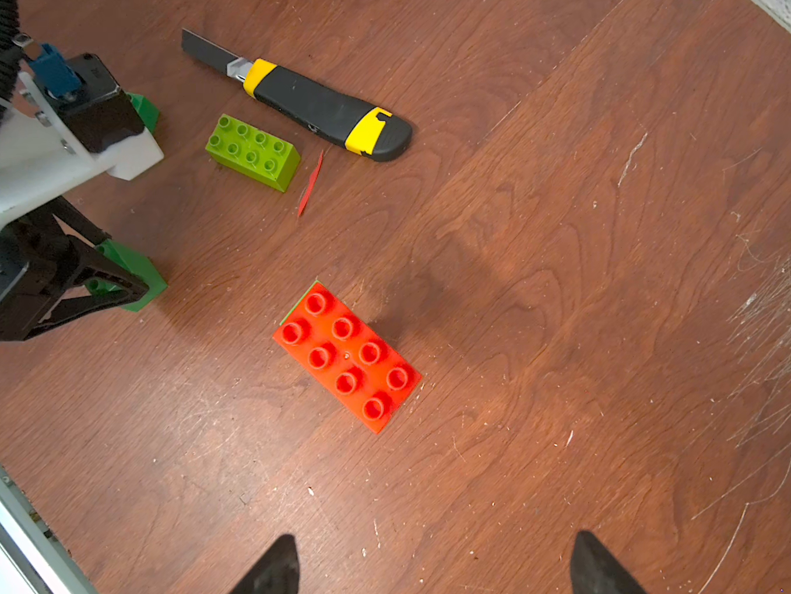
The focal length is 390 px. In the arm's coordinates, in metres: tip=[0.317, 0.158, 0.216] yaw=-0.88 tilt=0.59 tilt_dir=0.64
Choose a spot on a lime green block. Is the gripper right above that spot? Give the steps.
Lime green block: pixel (245, 149)
Spot straight below the gripper: (431, 441)
Gap right in the picture ≈ -0.146 m
Gap up in the picture ≈ 0.209 m
Picture right, in the arm's axes = (cos(yaw), sin(yaw)) = (cos(-0.88), sin(-0.88)) = (0.637, -0.771)
Picture up, in the arm's axes = (-sin(yaw), cos(yaw)) = (0.771, 0.637)
Move = gap right · picture right + gap up · picture up = -0.146 · (0.637, -0.771) + 0.209 · (0.771, 0.637) = (0.068, 0.246) m
New position = tip + move = (0.317, 0.158) + (0.068, 0.246) = (0.385, 0.404) m
Distance to move = √(0.068² + 0.246²) = 0.255 m
Lined up (within 0.02 m)? 0.255 ≥ 0.02, so no
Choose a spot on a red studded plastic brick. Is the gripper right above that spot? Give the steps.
Red studded plastic brick: pixel (326, 338)
Spot straight below the gripper: (431, 441)
Gap right in the picture ≈ -0.048 m
Gap up in the picture ≈ 0.058 m
Picture right, in the arm's axes = (cos(yaw), sin(yaw)) = (cos(-0.88), sin(-0.88)) = (0.637, -0.771)
Picture up, in the arm's axes = (-sin(yaw), cos(yaw)) = (0.771, 0.637)
Move = gap right · picture right + gap up · picture up = -0.048 · (0.637, -0.771) + 0.058 · (0.771, 0.637) = (0.014, 0.074) m
New position = tip + move = (0.317, 0.158) + (0.014, 0.074) = (0.331, 0.232) m
Distance to move = √(0.014² + 0.074²) = 0.075 m
Lined up (within 0.02 m)? 0.075 ≥ 0.02, so no
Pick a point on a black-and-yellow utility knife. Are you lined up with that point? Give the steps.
Black-and-yellow utility knife: pixel (346, 119)
Spot straight below the gripper: (431, 441)
Gap right in the picture ≈ -0.069 m
Gap up in the picture ≈ 0.234 m
Picture right, in the arm's axes = (cos(yaw), sin(yaw)) = (cos(-0.88), sin(-0.88)) = (0.637, -0.771)
Picture up, in the arm's axes = (-sin(yaw), cos(yaw)) = (0.771, 0.637)
Move = gap right · picture right + gap up · picture up = -0.069 · (0.637, -0.771) + 0.234 · (0.771, 0.637) = (0.136, 0.202) m
New position = tip + move = (0.317, 0.158) + (0.136, 0.202) = (0.453, 0.360) m
Distance to move = √(0.136² + 0.202²) = 0.244 m
Lined up (within 0.02 m)? 0.244 ≥ 0.02, so no
